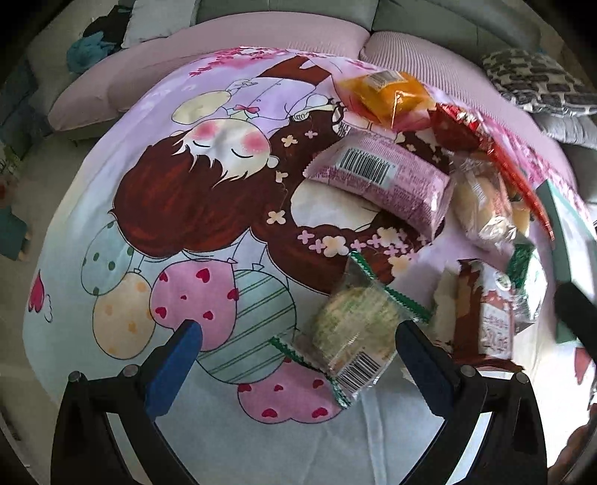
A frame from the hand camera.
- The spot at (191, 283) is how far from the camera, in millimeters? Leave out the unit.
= 137
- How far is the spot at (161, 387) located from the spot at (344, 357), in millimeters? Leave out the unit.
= 88
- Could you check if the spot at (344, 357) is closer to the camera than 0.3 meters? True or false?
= true
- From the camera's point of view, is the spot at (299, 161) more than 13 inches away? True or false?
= false
